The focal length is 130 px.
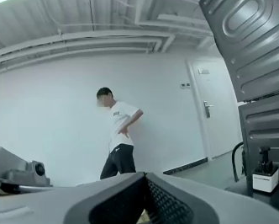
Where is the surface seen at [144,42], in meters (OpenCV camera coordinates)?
(0.068, -1.215, 2.060)

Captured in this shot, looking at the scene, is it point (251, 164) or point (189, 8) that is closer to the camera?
point (251, 164)

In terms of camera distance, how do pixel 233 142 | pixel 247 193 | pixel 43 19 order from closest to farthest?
pixel 247 193 → pixel 43 19 → pixel 233 142

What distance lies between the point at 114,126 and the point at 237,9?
61.46 inches

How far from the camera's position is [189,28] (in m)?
1.74

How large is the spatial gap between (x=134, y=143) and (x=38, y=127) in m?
1.50

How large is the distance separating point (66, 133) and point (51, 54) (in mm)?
1291

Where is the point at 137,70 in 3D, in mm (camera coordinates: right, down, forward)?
(-26, -709, 2104)

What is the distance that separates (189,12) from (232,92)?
1908mm

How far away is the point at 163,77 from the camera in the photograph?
7.103ft

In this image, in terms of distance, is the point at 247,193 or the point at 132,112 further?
the point at 132,112

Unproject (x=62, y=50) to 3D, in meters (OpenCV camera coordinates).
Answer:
(-1.255, -0.989, 1.787)

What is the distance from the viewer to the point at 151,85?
2.09 metres

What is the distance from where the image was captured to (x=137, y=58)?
2.15m

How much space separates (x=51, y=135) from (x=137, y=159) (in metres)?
1.34

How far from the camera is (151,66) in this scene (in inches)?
85.27

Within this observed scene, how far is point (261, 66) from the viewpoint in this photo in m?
0.45

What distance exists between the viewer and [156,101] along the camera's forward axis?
2.05 m

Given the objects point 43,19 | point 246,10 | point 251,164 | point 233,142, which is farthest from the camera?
point 233,142

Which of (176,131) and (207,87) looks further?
(207,87)

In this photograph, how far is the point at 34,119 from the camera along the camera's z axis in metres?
1.68

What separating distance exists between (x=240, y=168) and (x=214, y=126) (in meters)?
0.96

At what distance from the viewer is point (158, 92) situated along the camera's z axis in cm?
209.1
